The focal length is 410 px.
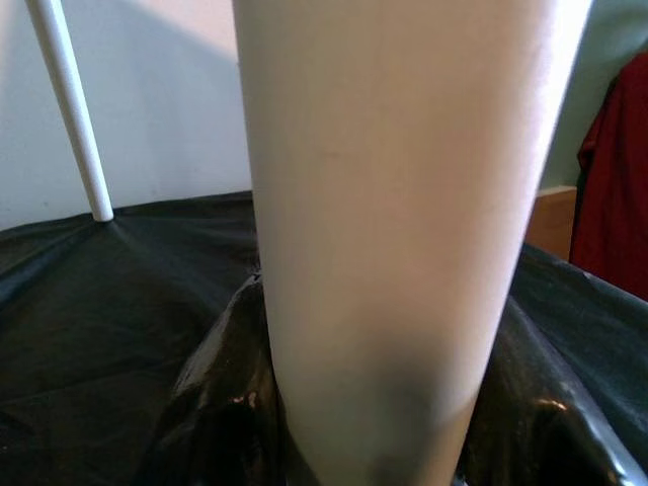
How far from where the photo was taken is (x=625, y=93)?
888 mm

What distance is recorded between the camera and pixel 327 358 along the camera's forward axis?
57mm

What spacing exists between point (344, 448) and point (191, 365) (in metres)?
0.027

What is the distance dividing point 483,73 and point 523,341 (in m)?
0.041

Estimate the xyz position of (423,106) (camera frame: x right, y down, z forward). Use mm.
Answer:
(13, -16, 51)

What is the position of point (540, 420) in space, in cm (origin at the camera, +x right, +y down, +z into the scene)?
(3.0, 2.5, 5.6)

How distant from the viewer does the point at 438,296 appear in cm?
5.3

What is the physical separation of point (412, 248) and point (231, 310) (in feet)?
0.116

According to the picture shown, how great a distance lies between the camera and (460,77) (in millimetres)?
49

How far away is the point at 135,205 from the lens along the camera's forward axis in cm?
65.6

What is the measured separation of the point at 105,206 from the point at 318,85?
0.665 meters

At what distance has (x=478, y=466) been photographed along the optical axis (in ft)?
0.210

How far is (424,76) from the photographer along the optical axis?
0.161 feet

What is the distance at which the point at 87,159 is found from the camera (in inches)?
23.31

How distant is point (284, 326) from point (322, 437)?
19 mm

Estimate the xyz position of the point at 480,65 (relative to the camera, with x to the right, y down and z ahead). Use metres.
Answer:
(0.019, -0.021, 0.048)

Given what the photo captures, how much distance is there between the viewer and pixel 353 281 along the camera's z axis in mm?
54
